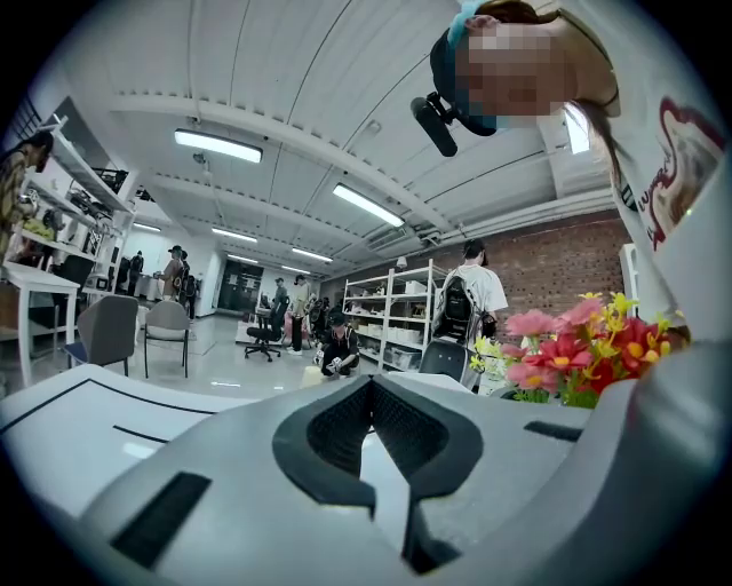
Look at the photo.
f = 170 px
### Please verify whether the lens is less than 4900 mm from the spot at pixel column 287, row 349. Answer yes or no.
yes

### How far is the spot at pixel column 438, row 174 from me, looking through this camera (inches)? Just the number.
79.6

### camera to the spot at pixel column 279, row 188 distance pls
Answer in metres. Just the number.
2.635

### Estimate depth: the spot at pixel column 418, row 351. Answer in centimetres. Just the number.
291.2

